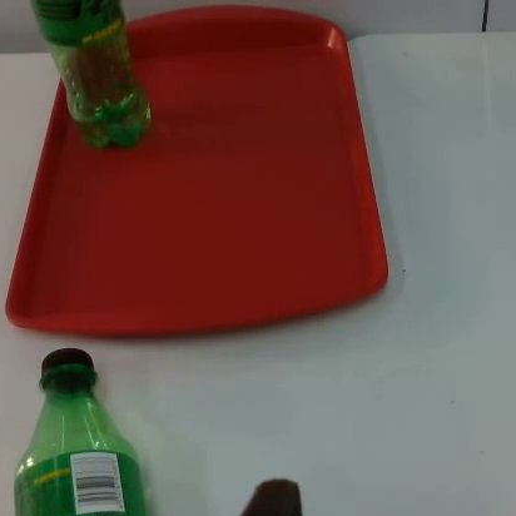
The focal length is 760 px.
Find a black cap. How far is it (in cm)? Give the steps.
Location: (58, 357)
Edge pixels: (42, 362), (90, 357)
Apparent size = √((90 − 42)² + (362 − 357)²) = 48 px
Real size ≈ 2.7 cm
Depth = focal length × real size / apparent size = 760 × 2.7 / 48 = 42.8 cm
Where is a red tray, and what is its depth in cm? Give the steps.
Location: (237, 219)
Edge pixels: (31, 194), (365, 146)
Apparent size = √((365 − 31)² + (194 − 146)²) = 337 px
Real size ≈ 26.0 cm
Depth = focal length × real size / apparent size = 760 × 26.0 / 337 = 58.6 cm
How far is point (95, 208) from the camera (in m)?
0.590
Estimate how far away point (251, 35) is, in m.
0.718
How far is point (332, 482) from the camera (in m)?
0.430
